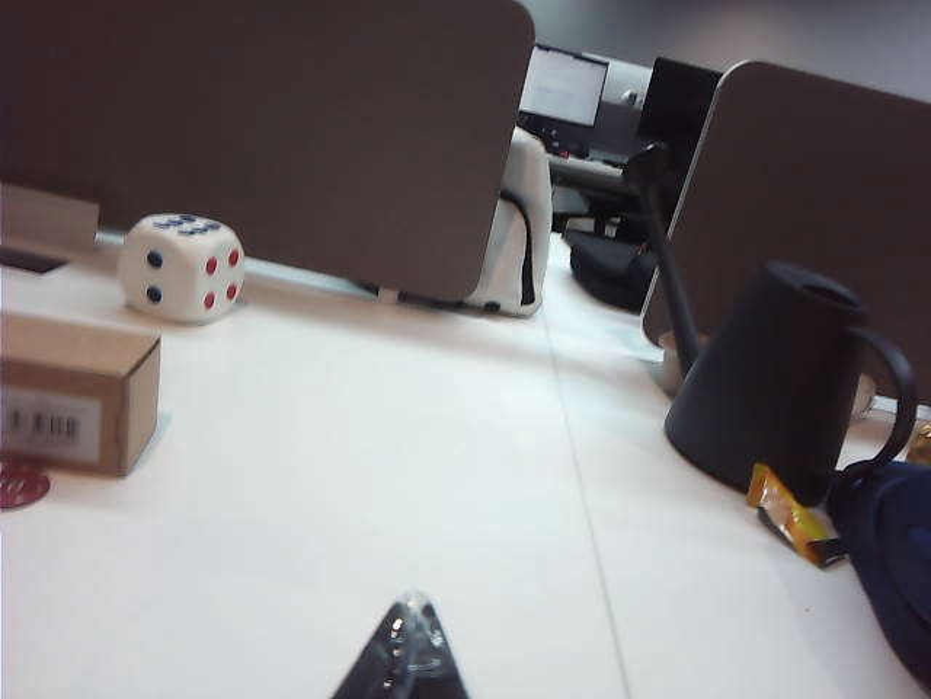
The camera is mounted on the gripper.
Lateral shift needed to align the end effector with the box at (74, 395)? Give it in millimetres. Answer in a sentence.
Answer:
Relative to the jaws, the side-to-side position of the box at (74, 395) is 219 mm left.
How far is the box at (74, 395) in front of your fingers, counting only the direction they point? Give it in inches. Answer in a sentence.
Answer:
The box at (74, 395) lies ahead of the gripper tips, along the gripper axis, by 9.3 in.
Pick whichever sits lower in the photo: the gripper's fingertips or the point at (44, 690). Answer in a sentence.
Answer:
In the photo, the point at (44, 690) appears lower than the gripper's fingertips.
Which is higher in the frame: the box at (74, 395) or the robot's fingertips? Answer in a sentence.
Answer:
In the frame, the box at (74, 395) appears higher than the robot's fingertips.
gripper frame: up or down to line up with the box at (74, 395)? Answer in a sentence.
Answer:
In gripper coordinates, pointing straight at the box at (74, 395) requires the gripper to move down.
